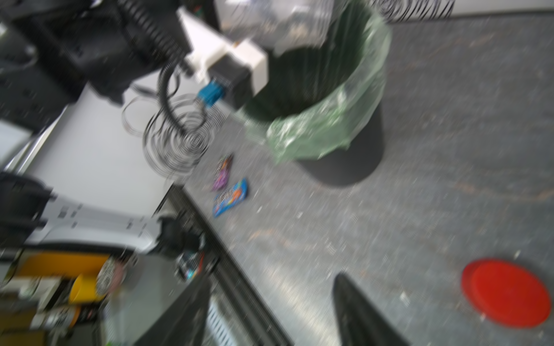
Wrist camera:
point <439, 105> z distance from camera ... 370 mm
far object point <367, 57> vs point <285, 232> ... point <285, 232>
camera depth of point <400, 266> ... 316 mm
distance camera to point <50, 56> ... 162 mm
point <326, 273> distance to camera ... 371 mm
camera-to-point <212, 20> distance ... 183 mm
